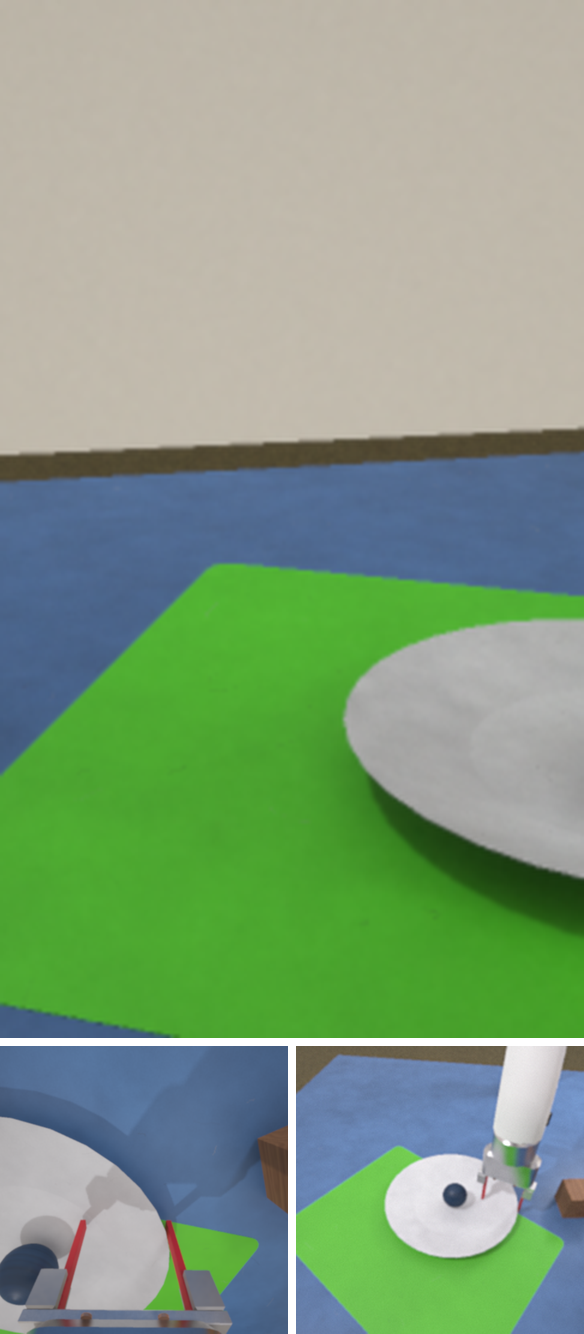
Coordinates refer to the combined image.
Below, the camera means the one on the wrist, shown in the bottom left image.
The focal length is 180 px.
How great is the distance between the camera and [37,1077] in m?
0.10

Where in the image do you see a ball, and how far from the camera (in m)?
[23, 1271], 0.123 m

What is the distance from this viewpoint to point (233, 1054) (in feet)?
0.35

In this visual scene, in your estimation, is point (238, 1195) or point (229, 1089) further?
point (238, 1195)

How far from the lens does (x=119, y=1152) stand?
0.13 m

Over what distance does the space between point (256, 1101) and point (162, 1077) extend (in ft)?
0.20

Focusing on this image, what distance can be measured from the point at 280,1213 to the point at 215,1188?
0.06 metres

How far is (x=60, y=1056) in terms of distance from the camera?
9.9 centimetres

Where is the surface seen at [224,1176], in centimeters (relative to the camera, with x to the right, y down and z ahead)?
(6.0, -1.0, 14.4)

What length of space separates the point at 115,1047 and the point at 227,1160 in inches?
4.01

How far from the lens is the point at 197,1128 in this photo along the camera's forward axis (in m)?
0.12

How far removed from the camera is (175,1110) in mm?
118

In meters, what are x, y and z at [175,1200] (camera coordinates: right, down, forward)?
(0.025, 0.008, 0.151)

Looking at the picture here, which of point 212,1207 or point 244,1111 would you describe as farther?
point 212,1207

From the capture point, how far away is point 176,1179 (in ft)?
0.47

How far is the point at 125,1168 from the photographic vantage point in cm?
13.4

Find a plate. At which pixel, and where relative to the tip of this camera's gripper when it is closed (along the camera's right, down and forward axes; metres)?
(39,1202), offset (-0.067, -0.018, -0.014)

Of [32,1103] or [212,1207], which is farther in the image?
[212,1207]

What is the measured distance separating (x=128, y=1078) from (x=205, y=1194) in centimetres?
10.0
